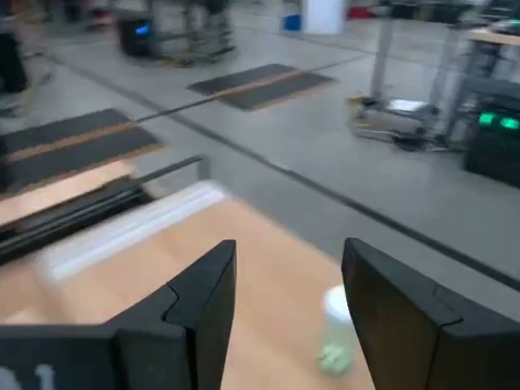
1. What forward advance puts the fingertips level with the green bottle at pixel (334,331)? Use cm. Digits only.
8.7
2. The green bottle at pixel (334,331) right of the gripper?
yes
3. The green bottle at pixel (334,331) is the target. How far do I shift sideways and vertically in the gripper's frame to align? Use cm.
right: 3.8; down: 10.7
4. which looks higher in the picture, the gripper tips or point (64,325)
the gripper tips
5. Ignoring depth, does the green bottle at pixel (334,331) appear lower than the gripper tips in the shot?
yes
